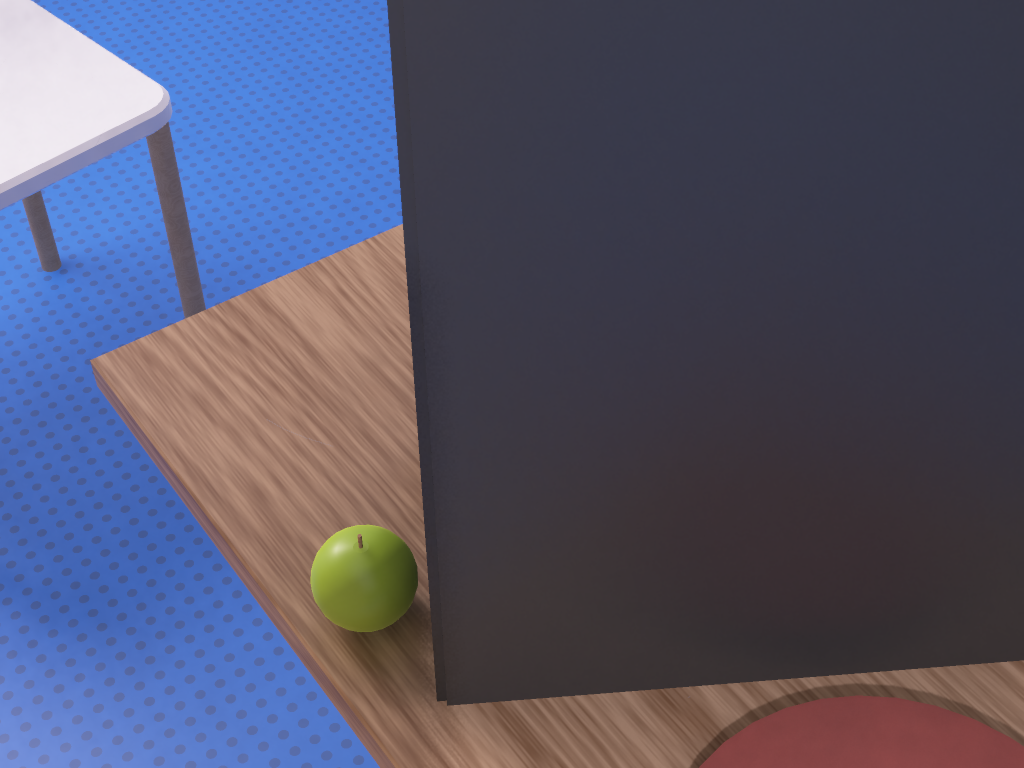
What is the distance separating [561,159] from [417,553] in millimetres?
406

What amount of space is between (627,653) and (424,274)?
0.306m

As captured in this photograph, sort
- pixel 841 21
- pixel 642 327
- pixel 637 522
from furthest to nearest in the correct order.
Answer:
1. pixel 637 522
2. pixel 642 327
3. pixel 841 21

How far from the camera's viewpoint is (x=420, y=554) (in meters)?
0.942

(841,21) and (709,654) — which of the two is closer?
(841,21)

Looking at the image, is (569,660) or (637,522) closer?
(637,522)

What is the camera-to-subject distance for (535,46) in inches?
22.00

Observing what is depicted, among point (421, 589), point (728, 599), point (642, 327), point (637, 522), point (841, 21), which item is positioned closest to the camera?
point (841, 21)

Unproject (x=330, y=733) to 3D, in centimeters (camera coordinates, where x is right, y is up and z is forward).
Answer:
(-19.5, -37.5, 159.5)

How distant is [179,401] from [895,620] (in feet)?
1.662

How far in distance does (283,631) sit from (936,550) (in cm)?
39.6

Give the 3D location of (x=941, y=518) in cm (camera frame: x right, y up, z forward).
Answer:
(22.6, -7.1, 78.0)

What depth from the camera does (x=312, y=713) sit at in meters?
1.612

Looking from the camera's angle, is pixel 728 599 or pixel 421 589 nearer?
pixel 728 599

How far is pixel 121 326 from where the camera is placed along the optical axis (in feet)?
6.754

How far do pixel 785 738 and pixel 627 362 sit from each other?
0.274 meters

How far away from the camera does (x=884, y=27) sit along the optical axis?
567mm

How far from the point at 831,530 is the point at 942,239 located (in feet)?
0.640

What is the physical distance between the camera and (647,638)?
32.77 inches

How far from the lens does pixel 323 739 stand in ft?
5.214

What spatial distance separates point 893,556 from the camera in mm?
800

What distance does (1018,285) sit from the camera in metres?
0.668

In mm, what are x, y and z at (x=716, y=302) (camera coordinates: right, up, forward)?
(91, 36, 658)
